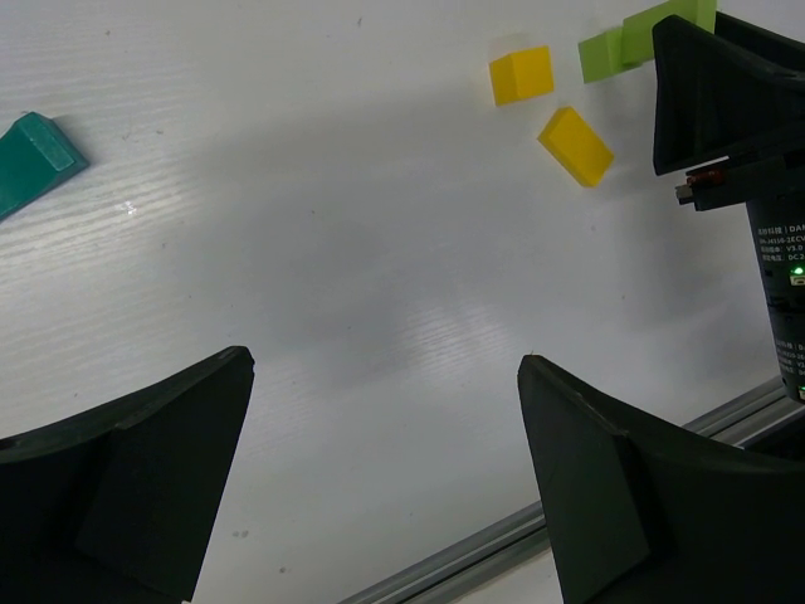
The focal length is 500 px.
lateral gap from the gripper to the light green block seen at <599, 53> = 126mm to the right.
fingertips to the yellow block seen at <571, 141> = 235mm.
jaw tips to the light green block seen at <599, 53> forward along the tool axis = 232mm.
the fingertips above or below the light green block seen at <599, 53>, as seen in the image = Below.
